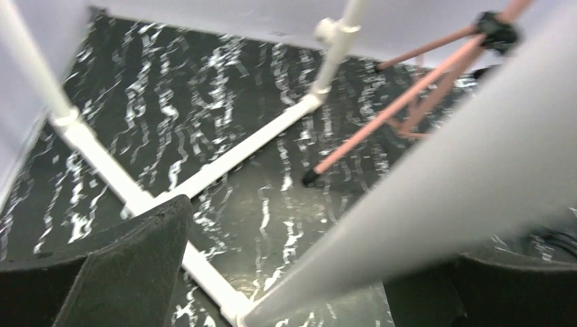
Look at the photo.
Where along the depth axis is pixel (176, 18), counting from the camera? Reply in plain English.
Its depth is about 62.4 cm.
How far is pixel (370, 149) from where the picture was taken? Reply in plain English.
The depth is 56.3 cm.
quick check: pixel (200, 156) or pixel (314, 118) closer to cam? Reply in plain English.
Pixel (200, 156), I think.
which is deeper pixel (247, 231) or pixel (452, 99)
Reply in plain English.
Pixel (452, 99) is the more distant one.
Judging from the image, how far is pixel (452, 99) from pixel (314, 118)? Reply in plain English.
My estimate is 37.3 cm.
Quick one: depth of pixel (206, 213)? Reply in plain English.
Looks like 43.2 cm.
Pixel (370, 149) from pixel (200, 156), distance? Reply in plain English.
That's roughly 31.3 cm.
